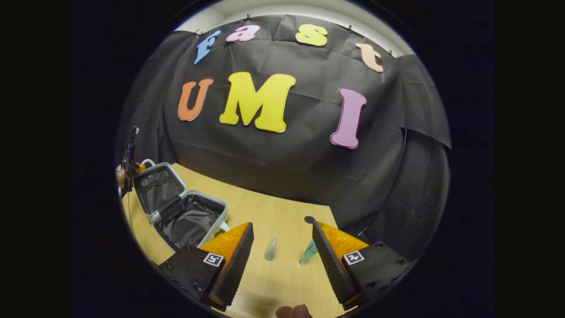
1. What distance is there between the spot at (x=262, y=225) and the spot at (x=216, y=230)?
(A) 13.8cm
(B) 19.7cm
(B) 19.7cm
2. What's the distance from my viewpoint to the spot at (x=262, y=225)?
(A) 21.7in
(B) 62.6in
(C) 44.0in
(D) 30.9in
(A) 21.7in
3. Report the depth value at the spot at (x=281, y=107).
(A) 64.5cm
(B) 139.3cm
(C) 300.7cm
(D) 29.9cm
(A) 64.5cm
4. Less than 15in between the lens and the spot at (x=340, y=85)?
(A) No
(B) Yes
(A) No
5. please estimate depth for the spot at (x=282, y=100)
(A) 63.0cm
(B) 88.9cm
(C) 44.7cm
(A) 63.0cm
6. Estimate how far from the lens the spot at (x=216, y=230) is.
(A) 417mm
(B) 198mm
(A) 417mm
